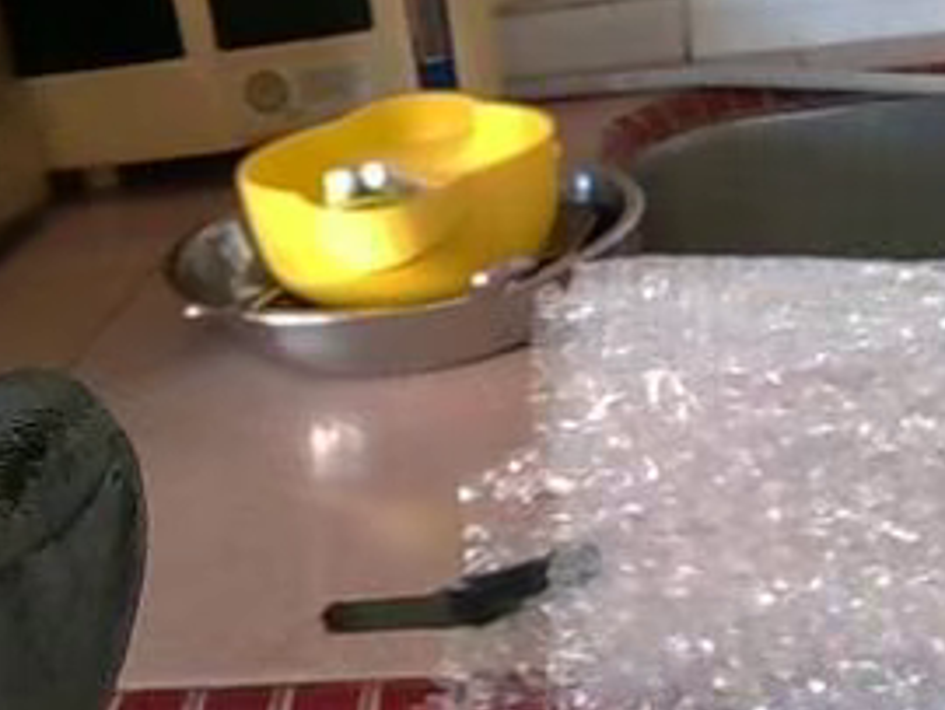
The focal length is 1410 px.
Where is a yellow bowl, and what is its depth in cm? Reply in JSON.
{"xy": [355, 267], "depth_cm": 43.3}
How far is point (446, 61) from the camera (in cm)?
63.4
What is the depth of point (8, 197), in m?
0.609
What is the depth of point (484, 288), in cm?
43.6
